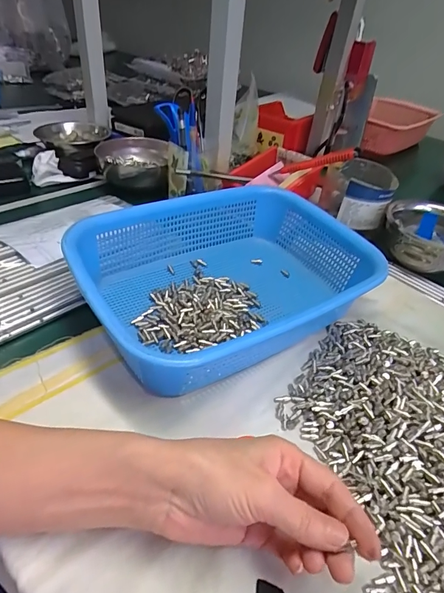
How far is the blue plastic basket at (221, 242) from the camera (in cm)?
38.8
